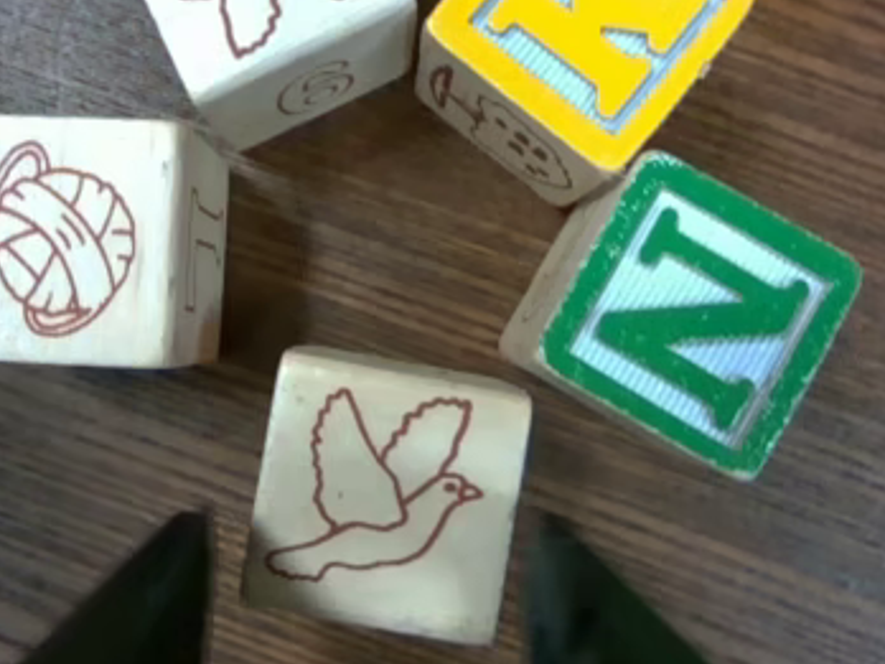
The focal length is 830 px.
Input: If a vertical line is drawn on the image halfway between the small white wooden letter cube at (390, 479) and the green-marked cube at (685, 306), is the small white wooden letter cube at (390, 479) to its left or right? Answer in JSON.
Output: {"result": "left"}
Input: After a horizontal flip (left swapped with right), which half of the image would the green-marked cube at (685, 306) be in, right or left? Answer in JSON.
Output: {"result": "left"}
